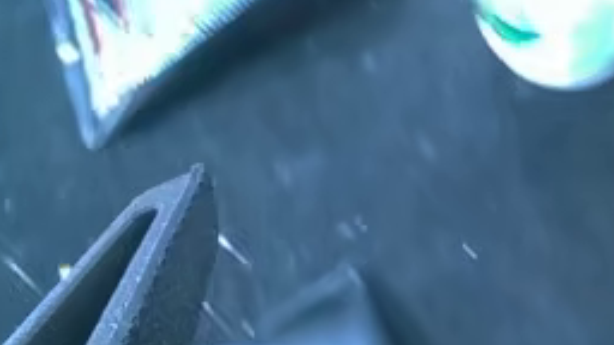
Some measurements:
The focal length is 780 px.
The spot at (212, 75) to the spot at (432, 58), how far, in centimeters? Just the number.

7.9

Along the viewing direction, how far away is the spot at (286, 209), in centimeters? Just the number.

26.5

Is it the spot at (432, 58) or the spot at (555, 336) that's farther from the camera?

spot at (432, 58)

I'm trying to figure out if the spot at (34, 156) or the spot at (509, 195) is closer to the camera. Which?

spot at (509, 195)

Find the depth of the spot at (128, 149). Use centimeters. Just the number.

29.1

